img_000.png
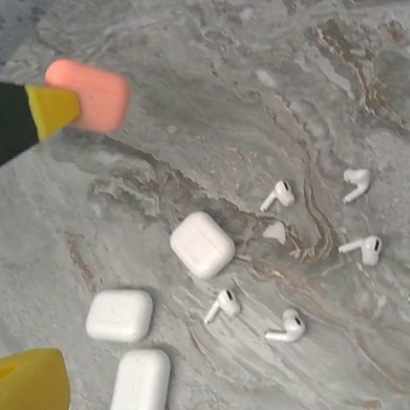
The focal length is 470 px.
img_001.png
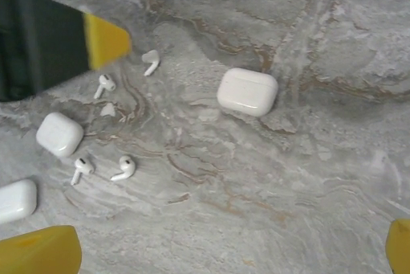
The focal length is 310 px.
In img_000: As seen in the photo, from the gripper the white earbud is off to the right.
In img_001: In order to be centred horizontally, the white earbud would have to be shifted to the right.
